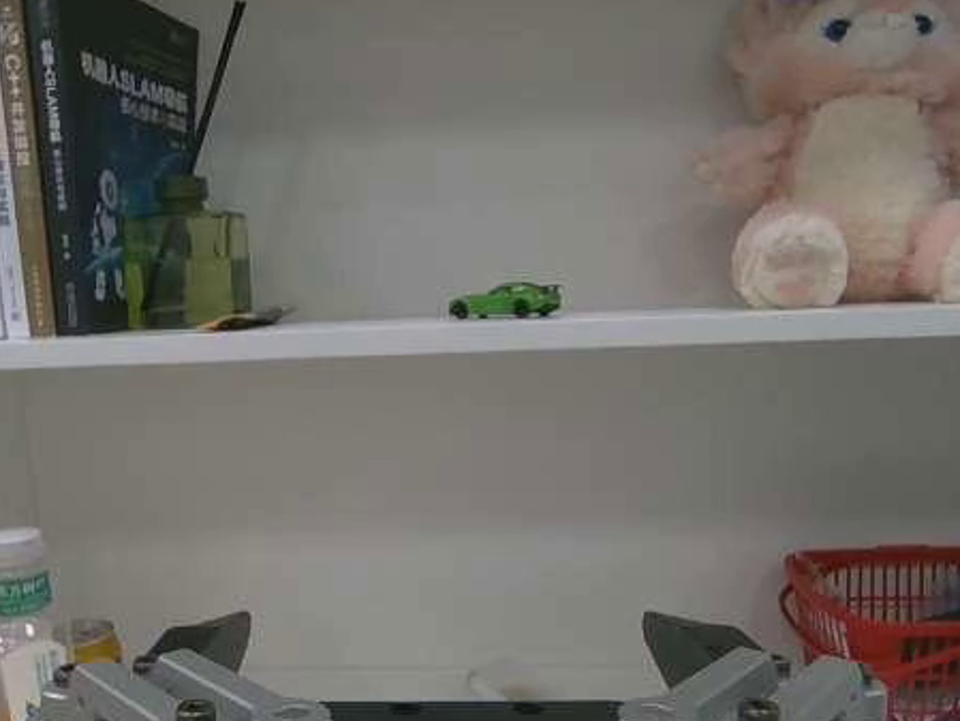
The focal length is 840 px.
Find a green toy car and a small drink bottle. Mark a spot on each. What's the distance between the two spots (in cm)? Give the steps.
Green toy car: pixel (507, 302), depth: about 58.7 cm
Small drink bottle: pixel (22, 660), depth: about 60.5 cm
Difference across the image: about 43.2 cm
Depth difference = 60.5 - 58.7 = 1.8 cm
Total distance = sqrt(difference across the image^2 + depth difference^2) = sqrt(43.2^2 + 1.8^2) = 43.2 cm
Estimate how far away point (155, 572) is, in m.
0.83
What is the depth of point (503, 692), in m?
0.76
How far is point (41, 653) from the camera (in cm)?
61.1
